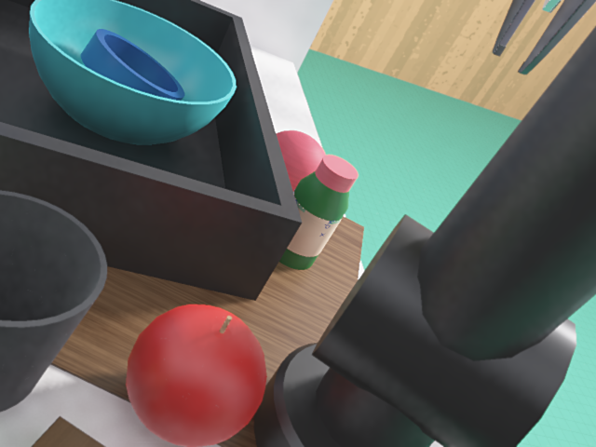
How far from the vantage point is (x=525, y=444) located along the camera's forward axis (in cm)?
197.4

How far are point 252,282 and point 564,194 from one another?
0.253 m

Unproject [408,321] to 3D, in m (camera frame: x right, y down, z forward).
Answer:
(0.049, 0.044, 0.281)

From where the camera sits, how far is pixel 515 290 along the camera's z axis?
0.249 m

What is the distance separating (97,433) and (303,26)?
0.695 metres

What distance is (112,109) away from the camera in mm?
457

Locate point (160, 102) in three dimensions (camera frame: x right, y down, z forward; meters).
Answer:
(-0.102, -0.089, 0.458)

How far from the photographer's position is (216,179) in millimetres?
547

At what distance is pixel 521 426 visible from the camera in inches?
10.89

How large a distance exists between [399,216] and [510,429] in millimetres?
2592

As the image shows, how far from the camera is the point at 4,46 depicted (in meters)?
0.558

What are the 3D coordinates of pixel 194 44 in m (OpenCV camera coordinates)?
(-0.098, -0.170, 0.586)

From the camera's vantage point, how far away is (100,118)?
1.538 ft

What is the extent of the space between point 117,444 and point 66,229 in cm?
11.1

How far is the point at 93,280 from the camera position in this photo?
289 millimetres

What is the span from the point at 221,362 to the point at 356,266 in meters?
0.267

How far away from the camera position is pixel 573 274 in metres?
0.237
